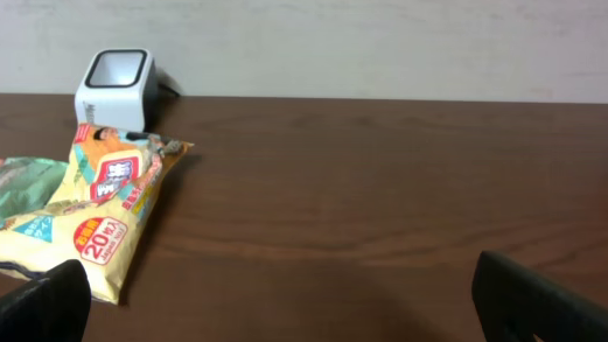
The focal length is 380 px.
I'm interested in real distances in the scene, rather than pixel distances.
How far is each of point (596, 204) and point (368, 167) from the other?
225 mm

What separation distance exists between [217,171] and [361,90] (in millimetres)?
288

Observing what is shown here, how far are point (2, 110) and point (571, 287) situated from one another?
2.411ft

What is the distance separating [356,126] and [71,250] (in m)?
0.375

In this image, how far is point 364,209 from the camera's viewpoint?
381mm

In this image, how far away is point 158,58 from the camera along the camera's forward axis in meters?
0.571

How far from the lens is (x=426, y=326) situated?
278 millimetres

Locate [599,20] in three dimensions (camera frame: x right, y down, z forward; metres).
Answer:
(0.410, -0.211, 0.550)

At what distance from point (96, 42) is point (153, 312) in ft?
1.529

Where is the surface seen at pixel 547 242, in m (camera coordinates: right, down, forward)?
(0.214, 0.062, 0.353)

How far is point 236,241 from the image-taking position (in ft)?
1.109

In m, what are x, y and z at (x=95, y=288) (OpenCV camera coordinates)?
(-0.150, 0.084, 0.262)

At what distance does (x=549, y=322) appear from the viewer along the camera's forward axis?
0.077 m

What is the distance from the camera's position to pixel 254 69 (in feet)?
1.913

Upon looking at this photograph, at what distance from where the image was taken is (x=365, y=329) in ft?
0.898

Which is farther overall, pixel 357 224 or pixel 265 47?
pixel 265 47

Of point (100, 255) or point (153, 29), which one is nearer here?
point (100, 255)

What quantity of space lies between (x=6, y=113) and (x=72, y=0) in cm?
20.0

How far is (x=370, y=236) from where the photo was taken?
1.147ft

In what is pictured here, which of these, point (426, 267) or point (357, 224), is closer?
point (426, 267)

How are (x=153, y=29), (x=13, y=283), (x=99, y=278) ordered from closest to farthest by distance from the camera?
(x=99, y=278)
(x=13, y=283)
(x=153, y=29)

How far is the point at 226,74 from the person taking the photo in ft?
1.927

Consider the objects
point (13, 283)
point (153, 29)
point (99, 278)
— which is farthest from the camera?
point (153, 29)
